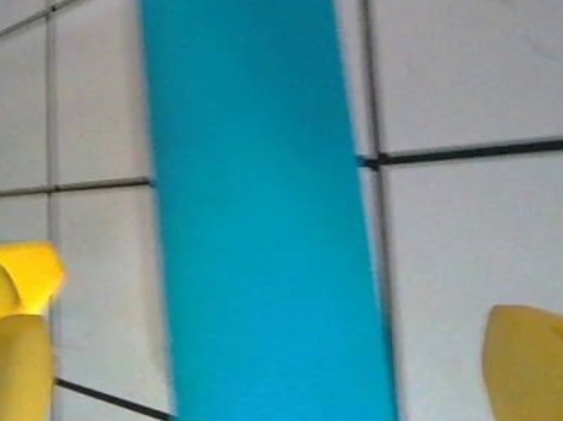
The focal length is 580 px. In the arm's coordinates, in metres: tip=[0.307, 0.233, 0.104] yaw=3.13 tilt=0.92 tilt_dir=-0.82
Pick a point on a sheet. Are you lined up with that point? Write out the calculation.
Sheet: at (259, 211)
Spot straight below the gripper: (484, 284)
Offset right in the picture: about -0.081 m
Offset up in the picture: about 0.022 m
Picture right, in the arm's axes = (cos(yaw), sin(yaw)) = (cos(3.13), sin(3.13)) = (-1.000, 0.012)
Picture up, in the arm's axes = (-sin(yaw), cos(yaw)) = (-0.012, -1.000)
Move = offset right * picture right + offset up * picture up = -0.081 * (-1.000, 0.012) + 0.022 * (-0.012, -1.000) = (0.081, -0.023) m
New position = tip + move = (0.307, 0.233) + (0.081, -0.023) = (0.388, 0.210) m
Length of the move = sqrt(0.081^2 + (-0.023)^2) = 0.084 m
Lined up (within 0.02 m)? 0.084 >= 0.02, so no
